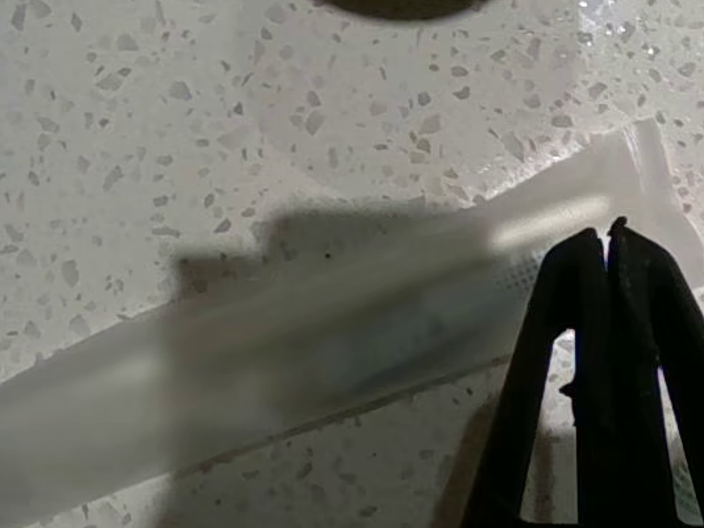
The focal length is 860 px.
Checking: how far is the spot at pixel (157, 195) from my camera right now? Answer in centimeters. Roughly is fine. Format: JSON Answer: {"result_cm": 21}
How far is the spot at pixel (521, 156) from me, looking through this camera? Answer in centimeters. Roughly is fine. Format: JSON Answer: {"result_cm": 20}
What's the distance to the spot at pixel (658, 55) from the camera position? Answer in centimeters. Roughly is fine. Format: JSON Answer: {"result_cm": 20}
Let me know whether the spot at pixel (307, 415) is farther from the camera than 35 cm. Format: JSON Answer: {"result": false}
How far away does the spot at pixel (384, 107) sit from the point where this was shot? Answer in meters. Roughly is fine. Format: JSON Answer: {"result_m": 0.20}
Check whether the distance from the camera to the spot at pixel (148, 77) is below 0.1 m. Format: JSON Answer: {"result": false}
